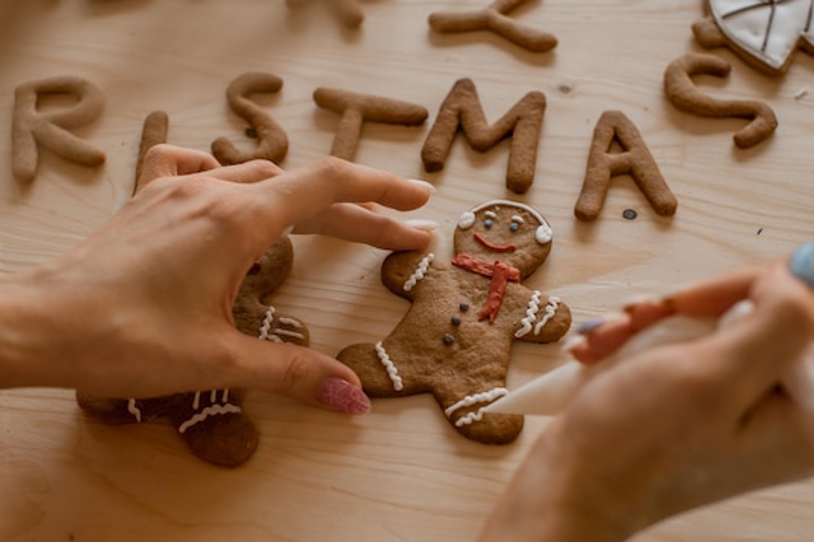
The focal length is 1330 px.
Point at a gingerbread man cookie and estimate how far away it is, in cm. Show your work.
Position in the image: (466, 318)
Endpoints: (427, 391), (527, 206)
Apparent span = √((527 − 427)² + (391 − 206)²) = 210 px
Physical span ≈ 8.2 cm
Distance = focal length × physical span ÷ apparent span = 1330 × 8.2 ÷ 210 = 51.9 cm
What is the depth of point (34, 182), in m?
0.576
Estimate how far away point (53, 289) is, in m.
0.463
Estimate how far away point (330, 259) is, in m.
0.549
